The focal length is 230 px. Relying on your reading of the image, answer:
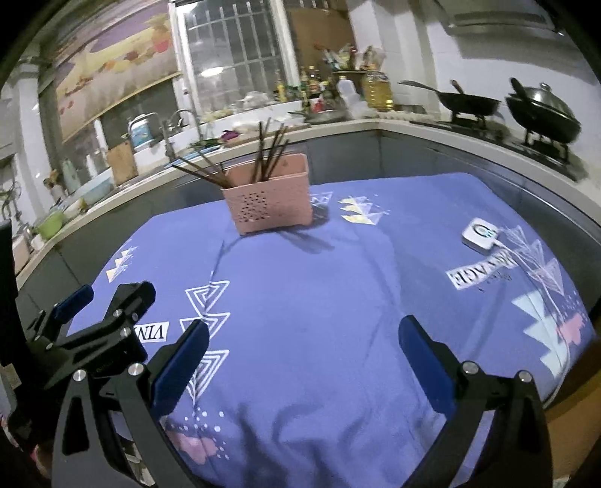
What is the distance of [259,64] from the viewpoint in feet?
3.910

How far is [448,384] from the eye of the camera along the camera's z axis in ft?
0.203

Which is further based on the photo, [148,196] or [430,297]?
[148,196]

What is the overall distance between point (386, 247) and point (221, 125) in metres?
1.285

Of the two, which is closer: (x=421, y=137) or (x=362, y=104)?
(x=421, y=137)

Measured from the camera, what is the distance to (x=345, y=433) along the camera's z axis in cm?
17.2

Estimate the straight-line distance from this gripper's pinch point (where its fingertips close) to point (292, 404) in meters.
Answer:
0.138

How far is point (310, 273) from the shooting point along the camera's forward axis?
34.1 centimetres

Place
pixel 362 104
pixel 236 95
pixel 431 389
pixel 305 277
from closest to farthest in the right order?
pixel 431 389
pixel 305 277
pixel 362 104
pixel 236 95

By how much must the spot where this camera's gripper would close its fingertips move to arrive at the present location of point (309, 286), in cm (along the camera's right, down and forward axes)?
(0.9, 0.4, 19.3)

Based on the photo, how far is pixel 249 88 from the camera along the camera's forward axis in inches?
49.72

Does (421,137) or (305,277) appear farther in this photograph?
(421,137)

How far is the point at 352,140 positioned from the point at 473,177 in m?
0.596

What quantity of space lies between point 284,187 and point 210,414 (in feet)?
1.187

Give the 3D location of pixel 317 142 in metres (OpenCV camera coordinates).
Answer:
(0.065, -0.497, 0.919)

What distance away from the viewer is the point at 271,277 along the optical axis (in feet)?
1.136

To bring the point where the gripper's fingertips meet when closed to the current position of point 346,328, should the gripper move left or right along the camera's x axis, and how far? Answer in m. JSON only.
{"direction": "right", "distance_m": 0.051}

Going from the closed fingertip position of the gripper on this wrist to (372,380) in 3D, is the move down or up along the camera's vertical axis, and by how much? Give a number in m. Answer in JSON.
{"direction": "down", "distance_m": 0.092}

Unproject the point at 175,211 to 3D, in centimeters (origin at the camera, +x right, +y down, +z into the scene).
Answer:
(-41.5, -15.0, 66.8)

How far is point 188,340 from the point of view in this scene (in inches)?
3.56

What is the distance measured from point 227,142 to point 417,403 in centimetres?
113.7

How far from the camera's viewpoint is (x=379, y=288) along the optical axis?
0.971 ft

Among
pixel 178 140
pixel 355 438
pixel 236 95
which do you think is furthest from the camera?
pixel 236 95

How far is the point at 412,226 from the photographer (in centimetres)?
38.7

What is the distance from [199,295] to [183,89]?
1435 millimetres

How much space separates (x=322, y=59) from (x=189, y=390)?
1.648 m

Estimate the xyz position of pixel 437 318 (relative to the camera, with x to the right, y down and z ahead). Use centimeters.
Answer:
(16.8, 7.5, 24.4)
